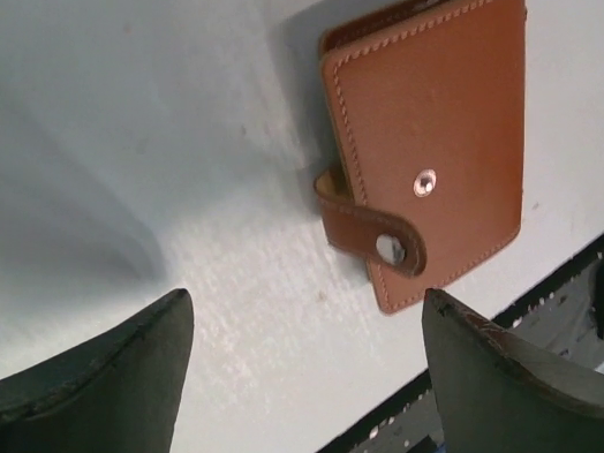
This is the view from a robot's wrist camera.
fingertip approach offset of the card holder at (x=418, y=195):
0.037 m
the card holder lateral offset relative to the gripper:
0.038 m to the right
